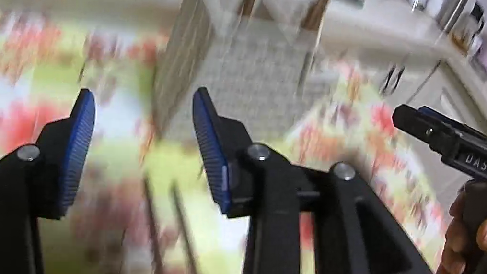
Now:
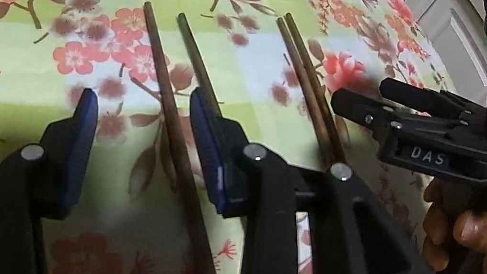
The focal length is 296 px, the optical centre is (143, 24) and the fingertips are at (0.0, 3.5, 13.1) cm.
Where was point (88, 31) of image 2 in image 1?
[97, 200]
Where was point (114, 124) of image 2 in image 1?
[117, 273]
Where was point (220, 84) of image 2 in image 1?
[202, 238]
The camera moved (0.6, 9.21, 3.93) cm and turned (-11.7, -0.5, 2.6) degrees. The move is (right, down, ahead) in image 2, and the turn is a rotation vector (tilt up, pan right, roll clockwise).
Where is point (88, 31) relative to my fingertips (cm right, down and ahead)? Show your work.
Match in image 1: (97, 200)
Lens distortion: too large to triangulate
Depth ≈ 18.9 cm
Right of the camera = (x − centre x) × depth ÷ focal length = (88 − 143) × 18.9 ÷ 296 = -3.5 cm
Down from the camera = (y − centre y) × depth ÷ focal length = (31 − 24) × 18.9 ÷ 296 = 0.4 cm
Offset = (right, down, depth) − fingertips = (-3.5, 0.4, 18.9) − (0.0, 3.5, 13.1) = (-3.5, -3.1, 5.8) cm
Would the fingertips close on that exact spot? no
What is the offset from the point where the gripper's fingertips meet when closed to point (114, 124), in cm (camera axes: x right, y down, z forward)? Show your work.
Match in image 1: (117, 273)
Lens distortion: too large to triangulate
Depth ≈ 15.0 cm
Right of the camera ≈ -1.6 cm
Down from the camera ≈ 5.3 cm
Offset = (right, down, depth) − fingertips = (-1.6, 5.3, 15.0) − (0.0, 3.5, 13.1) = (-1.6, 1.8, 1.9) cm
Would the fingertips close on that exact spot? no
